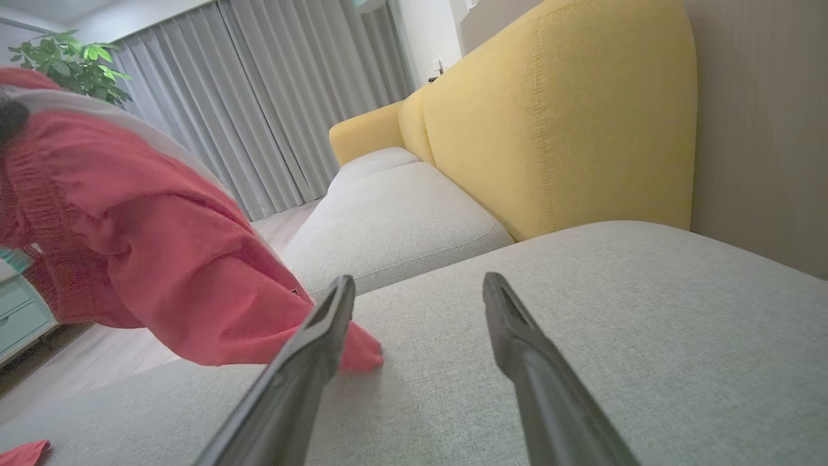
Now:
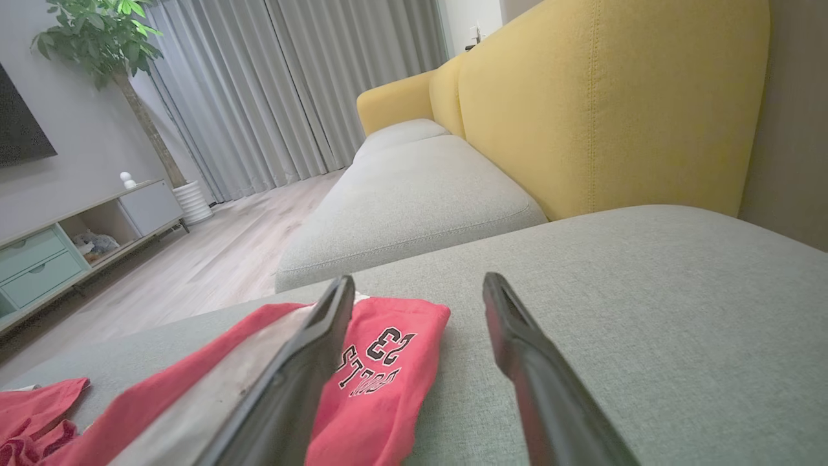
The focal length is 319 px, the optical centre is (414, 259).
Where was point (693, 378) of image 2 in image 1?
[639, 393]
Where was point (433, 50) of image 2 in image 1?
[400, 82]
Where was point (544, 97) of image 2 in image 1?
[498, 126]
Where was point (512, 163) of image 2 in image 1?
[477, 187]
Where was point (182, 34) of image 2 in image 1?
[151, 77]
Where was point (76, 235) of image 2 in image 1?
[41, 282]
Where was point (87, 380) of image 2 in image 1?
[46, 443]
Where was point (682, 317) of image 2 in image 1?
[629, 333]
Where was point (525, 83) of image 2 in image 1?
[481, 114]
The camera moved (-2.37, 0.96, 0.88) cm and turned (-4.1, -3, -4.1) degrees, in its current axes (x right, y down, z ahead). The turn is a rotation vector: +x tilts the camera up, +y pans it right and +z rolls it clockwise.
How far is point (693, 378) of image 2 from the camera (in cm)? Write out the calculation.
In image 1: (639, 393)
Lens distortion: too large to triangulate
Depth ≈ 19.6 cm
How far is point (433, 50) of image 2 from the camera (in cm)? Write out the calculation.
In image 1: (400, 82)
Lens distortion: small
Corrected for the turn = (400, 82) rotated by (4.1, 3, 4.1) degrees = (431, 51)
Disparity in x = 431 − 433 = -2 px, too small to triangulate
Depth ≈ 314.6 cm
